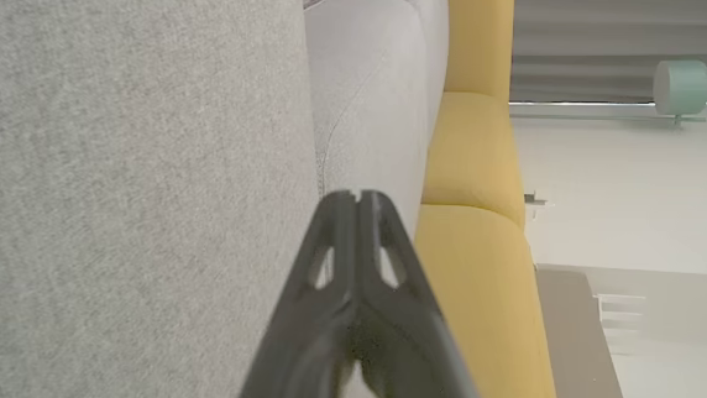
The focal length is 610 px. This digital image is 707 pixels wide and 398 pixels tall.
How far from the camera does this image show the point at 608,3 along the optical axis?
133.42 inches

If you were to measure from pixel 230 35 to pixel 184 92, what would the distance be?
0.161 ft

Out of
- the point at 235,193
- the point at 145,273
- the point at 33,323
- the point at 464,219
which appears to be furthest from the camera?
the point at 464,219

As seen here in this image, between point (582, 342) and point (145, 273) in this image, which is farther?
point (582, 342)

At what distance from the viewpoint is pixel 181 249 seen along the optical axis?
0.21m

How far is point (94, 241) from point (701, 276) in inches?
84.83

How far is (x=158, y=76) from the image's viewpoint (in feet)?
0.64

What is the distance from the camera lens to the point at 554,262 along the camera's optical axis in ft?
6.70

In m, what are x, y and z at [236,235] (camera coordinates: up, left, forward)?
(-0.016, 0.050, 0.263)

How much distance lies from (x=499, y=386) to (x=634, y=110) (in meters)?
2.94

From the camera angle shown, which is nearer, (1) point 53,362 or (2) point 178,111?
(1) point 53,362

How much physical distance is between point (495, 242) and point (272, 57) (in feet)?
4.47

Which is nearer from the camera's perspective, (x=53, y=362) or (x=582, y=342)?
(x=53, y=362)

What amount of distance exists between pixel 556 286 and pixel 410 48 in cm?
105.7

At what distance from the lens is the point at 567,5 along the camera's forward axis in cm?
343.1

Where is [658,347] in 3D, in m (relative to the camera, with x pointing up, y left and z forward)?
(-0.496, -1.015, 2.038)

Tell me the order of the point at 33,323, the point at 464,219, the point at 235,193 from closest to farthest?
the point at 33,323, the point at 235,193, the point at 464,219

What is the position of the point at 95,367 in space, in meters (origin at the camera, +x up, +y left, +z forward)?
(-0.048, 0.073, 0.175)

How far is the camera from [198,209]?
226 millimetres

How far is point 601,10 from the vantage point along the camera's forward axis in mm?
3408

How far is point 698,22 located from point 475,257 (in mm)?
2726

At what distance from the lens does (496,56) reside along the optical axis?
2770mm

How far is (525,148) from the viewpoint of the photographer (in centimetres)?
302.9
